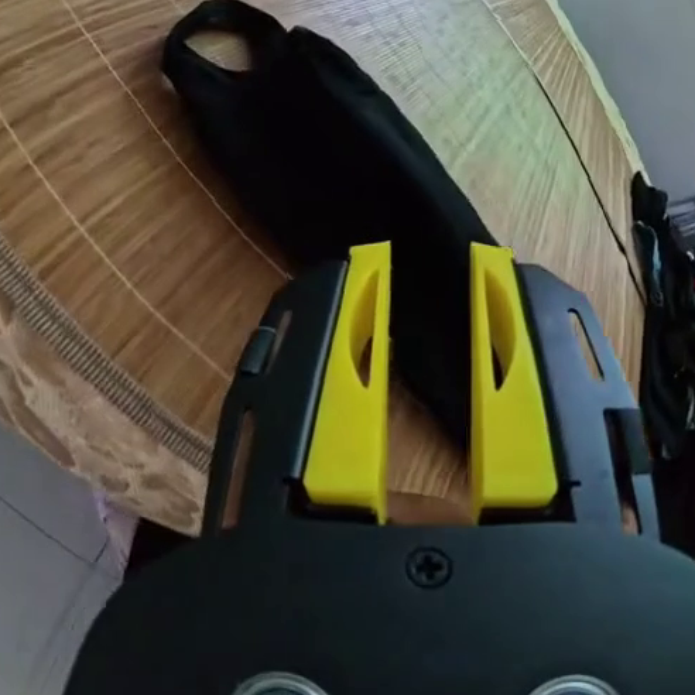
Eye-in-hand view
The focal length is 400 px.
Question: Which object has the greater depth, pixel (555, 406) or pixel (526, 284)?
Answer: pixel (526, 284)

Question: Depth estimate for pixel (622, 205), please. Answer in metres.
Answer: 0.738 metres

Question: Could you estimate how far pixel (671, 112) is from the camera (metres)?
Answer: 1.436 metres

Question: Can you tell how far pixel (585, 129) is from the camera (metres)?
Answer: 0.673 metres

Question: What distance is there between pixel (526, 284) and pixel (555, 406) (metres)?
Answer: 0.037 metres

